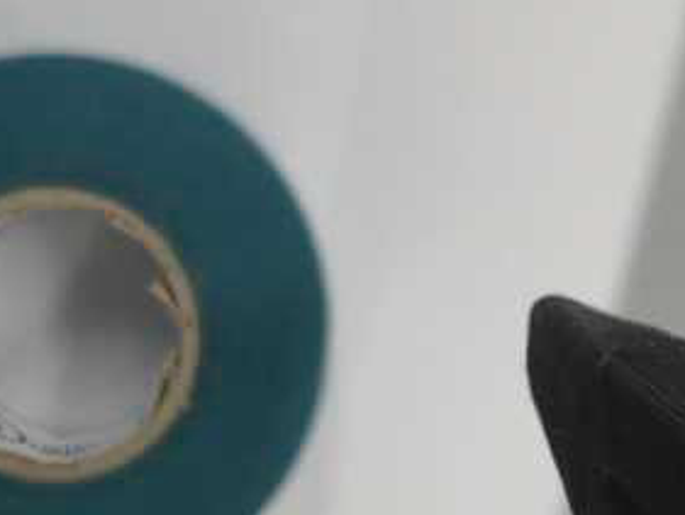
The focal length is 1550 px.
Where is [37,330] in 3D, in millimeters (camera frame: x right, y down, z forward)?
(-42, 10, 213)

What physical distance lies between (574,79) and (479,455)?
5.4cm

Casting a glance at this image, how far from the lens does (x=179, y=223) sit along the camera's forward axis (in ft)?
0.636

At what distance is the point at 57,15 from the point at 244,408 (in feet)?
0.199

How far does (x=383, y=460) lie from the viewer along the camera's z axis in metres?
0.219

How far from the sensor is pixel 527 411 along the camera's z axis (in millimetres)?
220

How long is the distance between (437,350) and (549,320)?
0.062 meters

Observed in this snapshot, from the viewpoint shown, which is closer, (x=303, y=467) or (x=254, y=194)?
(x=254, y=194)

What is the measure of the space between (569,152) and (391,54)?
0.028 m

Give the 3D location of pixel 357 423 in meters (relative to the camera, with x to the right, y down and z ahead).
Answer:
(0.002, 0.023, 0.219)

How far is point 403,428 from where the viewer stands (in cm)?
21.9

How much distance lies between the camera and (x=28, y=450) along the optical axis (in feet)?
0.655

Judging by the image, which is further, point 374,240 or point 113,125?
point 374,240

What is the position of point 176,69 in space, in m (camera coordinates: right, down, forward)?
(-0.023, -0.026, 0.213)

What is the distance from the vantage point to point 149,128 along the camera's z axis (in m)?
0.192

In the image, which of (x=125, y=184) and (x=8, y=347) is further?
(x=8, y=347)

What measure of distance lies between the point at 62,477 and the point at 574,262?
0.251 ft

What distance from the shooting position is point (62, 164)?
0.193m

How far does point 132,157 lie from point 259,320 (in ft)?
0.085

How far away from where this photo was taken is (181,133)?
193 mm

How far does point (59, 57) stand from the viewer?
0.192 m
